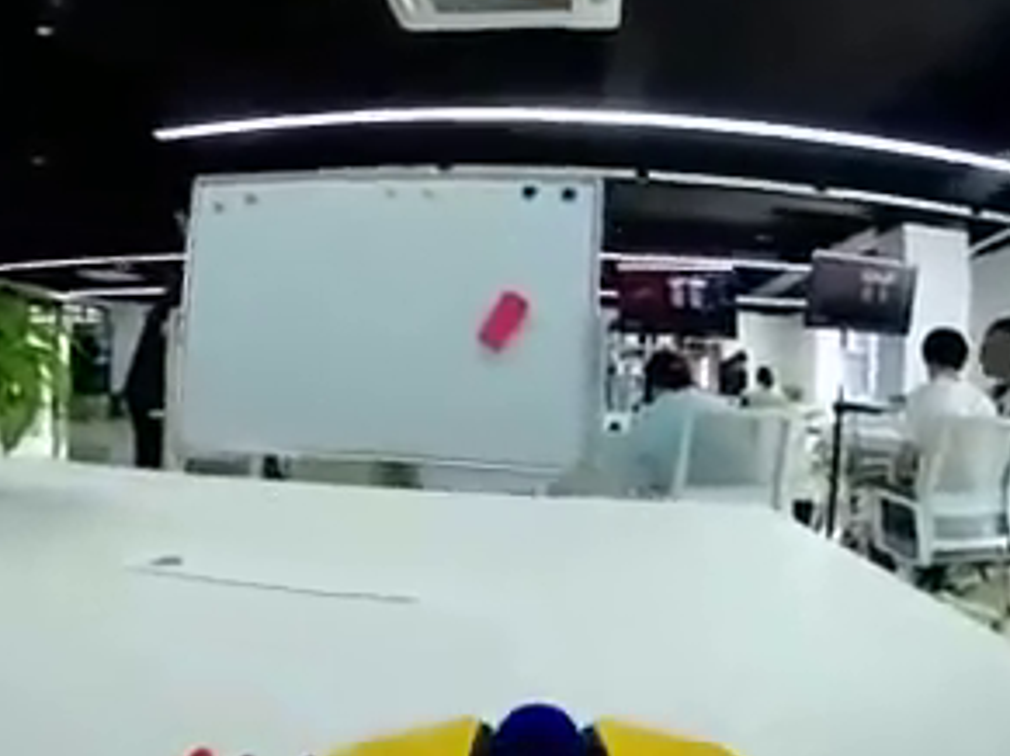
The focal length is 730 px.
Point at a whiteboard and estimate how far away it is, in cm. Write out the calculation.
Pixel: (341, 293)
Endpoints: (384, 458), (399, 174)
Span in the image = √((399 - 384)² + (458 - 174)²) = 284 px
Actual span ≈ 58.8 cm
Depth = focal length · actual span / span in the image = 730 · 58.8 / 284 = 151.1 cm
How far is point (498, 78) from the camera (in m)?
3.73
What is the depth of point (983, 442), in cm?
241.4
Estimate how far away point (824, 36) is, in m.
3.04
